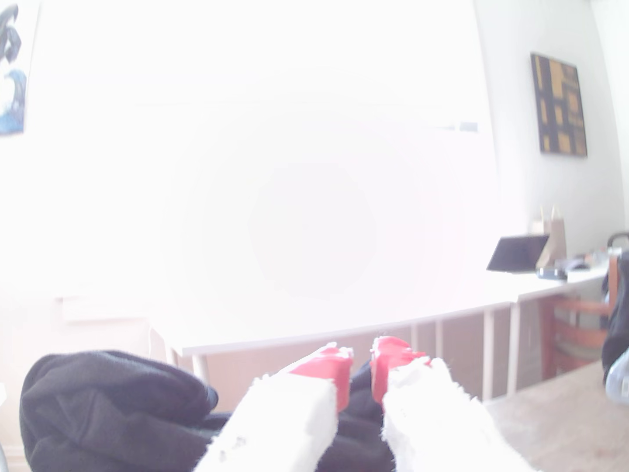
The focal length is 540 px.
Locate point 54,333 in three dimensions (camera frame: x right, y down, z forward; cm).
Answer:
(-95.2, 35.1, 173.3)

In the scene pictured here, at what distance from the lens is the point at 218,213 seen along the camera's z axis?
77.72 inches

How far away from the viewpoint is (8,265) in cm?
168.1

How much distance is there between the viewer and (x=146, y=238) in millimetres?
1875

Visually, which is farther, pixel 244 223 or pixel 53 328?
pixel 244 223

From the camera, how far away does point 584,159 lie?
276.3cm

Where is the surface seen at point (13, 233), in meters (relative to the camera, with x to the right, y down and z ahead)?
(-1.111, -0.015, 1.694)

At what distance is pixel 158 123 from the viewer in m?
1.91

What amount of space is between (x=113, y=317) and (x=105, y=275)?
0.15m

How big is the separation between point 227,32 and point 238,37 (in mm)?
53

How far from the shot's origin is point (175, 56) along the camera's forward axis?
194.4 centimetres

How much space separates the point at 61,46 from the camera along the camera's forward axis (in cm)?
177.7

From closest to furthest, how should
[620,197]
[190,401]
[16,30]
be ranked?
[190,401], [16,30], [620,197]

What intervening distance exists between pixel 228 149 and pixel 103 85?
56.3cm

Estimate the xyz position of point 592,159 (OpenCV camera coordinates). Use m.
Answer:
(1.653, -0.465, 2.796)

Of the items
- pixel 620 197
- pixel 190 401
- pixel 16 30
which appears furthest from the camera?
pixel 620 197

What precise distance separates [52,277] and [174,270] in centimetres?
47.4

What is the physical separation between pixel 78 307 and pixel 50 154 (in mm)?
578

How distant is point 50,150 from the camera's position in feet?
5.77

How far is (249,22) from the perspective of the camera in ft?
6.76

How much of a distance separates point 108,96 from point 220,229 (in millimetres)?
681

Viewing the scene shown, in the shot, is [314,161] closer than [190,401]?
No

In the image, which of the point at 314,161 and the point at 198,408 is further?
the point at 314,161
